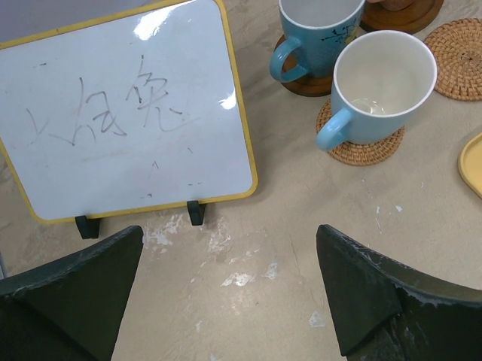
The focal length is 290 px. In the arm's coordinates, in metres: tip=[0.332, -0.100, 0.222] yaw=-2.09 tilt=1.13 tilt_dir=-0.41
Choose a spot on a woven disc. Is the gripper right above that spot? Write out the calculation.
Woven disc: at (454, 43)
Going straight down, the gripper lands at: (276, 253)
Offset right in the picture ≈ 0.223 m
Offset up in the picture ≈ 0.240 m
Picture right, in the arm's axes = (cos(yaw), sin(yaw)) = (cos(-2.09), sin(-2.09)) = (-0.496, -0.868)
Picture up, in the arm's axes = (-sin(yaw), cos(yaw)) = (0.868, -0.496)
Move = offset right × picture right + offset up × picture up = 0.223 × (-0.496, -0.868) + 0.240 × (0.868, -0.496) = (0.098, -0.313) m
Target = tip + move = (0.332, -0.100) + (0.098, -0.313) = (0.430, -0.413) m
Distance to move = √(0.098² + (-0.313)²) = 0.328 m
Lined up (within 0.02 m)? 0.328 ≥ 0.02, so no
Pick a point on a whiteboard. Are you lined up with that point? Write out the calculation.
Whiteboard: at (123, 116)
Going straight down, the gripper lands at: (276, 253)
Offset right in the picture ≈ -0.153 m
Offset up in the picture ≈ 0.143 m
Picture right, in the arm's axes = (cos(yaw), sin(yaw)) = (cos(-2.09), sin(-2.09)) = (-0.496, -0.868)
Picture up, in the arm's axes = (-sin(yaw), cos(yaw)) = (0.868, -0.496)
Move = offset right × picture right + offset up × picture up = -0.153 × (-0.496, -0.868) + 0.143 × (0.868, -0.496) = (0.200, 0.062) m
Target = tip + move = (0.332, -0.100) + (0.200, 0.062) = (0.532, -0.038) m
Distance to move = √(0.200² + 0.062²) = 0.209 m
Lined up (within 0.02 m)? 0.209 ≥ 0.02, so no
